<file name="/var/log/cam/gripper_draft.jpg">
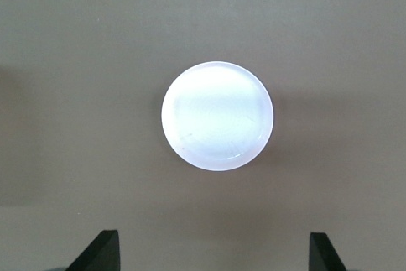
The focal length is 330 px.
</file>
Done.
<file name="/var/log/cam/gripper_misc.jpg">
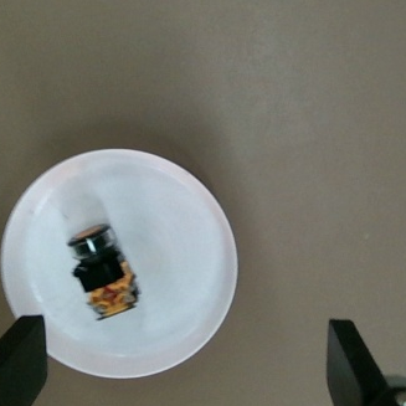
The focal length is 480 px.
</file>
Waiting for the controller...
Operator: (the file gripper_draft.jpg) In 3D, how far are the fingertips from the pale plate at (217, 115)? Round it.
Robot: 39 cm
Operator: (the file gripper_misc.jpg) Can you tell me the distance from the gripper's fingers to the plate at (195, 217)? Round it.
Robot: 22 cm
